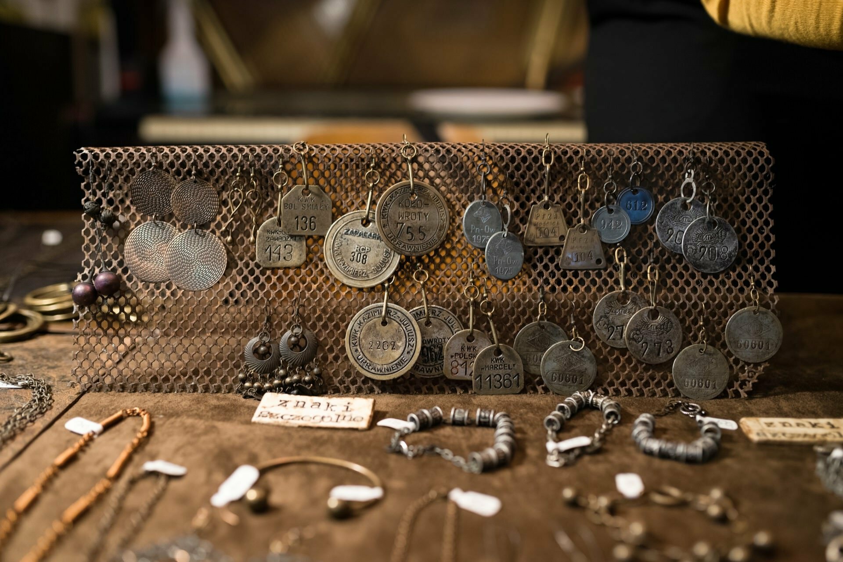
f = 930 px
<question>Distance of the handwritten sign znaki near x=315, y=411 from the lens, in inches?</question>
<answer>I'd say 17.3 in.</answer>
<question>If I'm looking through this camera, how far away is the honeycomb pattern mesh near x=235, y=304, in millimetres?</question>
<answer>Depth: 465 mm.</answer>
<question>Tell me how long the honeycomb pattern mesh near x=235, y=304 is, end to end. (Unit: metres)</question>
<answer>0.340 m, roughly.</answer>
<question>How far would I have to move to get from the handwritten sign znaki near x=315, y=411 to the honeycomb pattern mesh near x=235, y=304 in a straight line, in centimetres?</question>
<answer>About 7.1 cm, straight-line.</answer>
